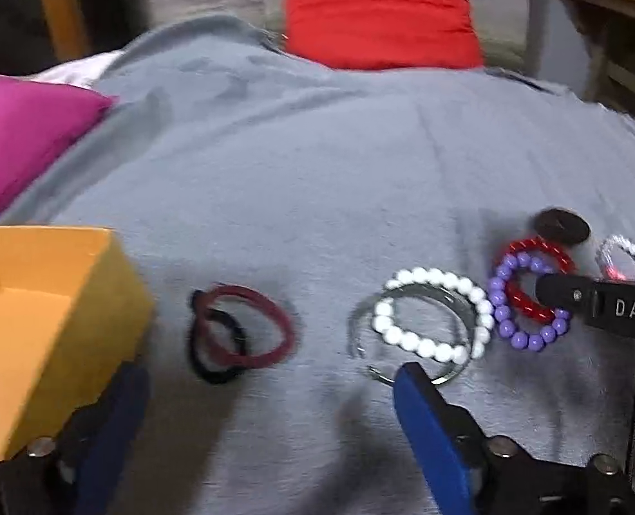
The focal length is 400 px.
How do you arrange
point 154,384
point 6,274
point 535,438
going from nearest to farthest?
point 535,438, point 154,384, point 6,274

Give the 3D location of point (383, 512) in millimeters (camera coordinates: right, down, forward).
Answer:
(30, 102, 135)

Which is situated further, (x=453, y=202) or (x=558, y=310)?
(x=453, y=202)

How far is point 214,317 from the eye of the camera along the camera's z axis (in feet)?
0.718

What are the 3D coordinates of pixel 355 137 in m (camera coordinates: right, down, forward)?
(0.039, -0.118, 0.378)

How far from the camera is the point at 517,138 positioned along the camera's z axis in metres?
0.378

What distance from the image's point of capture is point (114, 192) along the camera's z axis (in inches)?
13.02

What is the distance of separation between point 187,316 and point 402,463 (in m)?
0.145

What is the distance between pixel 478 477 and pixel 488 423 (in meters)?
0.107

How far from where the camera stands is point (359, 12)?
2.190ft

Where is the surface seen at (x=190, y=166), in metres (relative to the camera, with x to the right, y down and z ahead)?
(-0.117, -0.086, 0.352)

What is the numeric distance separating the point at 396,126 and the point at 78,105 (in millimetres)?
351

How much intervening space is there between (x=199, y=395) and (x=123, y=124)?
0.359 meters

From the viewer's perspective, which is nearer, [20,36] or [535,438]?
[535,438]

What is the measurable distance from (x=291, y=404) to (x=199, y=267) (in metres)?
0.117

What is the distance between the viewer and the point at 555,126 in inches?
16.36

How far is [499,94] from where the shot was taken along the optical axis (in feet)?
1.634

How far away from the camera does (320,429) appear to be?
6.55 inches

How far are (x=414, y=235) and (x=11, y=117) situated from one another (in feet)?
1.294

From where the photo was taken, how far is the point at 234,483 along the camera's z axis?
0.484 feet

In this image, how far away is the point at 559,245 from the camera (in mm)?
233

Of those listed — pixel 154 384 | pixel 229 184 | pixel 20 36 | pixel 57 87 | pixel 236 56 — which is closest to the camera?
pixel 154 384

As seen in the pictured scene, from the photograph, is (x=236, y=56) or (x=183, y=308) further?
(x=236, y=56)
